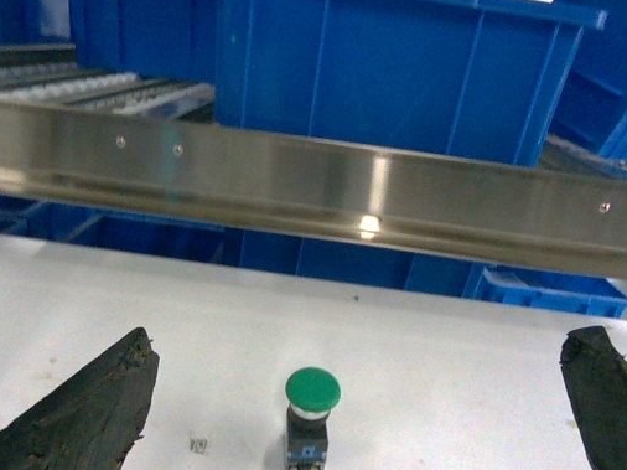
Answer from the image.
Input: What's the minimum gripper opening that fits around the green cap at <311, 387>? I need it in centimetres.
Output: 3.7
